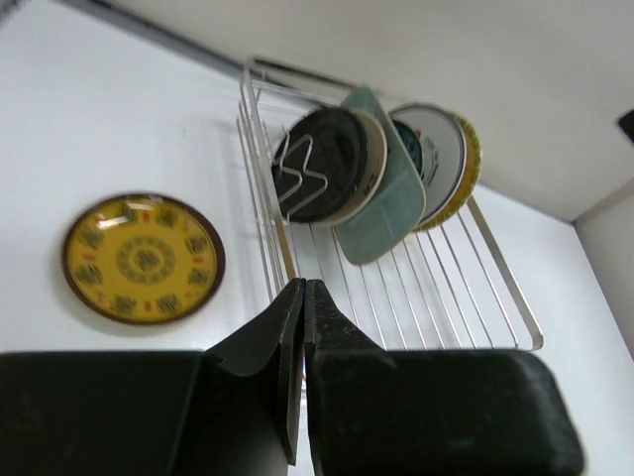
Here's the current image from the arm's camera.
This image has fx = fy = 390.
Q1. distance between the rack @ (446, 297) and the point at (267, 14), in centimetres? Round it. Answer in JSON.
A1. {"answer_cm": 50}

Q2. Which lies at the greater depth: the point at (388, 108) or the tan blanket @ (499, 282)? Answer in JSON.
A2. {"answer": null}

Q3. Estimate the camera's range to the point at (118, 127). (in centimetres) Round it. Answer in JSON.
A3. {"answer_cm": 46}

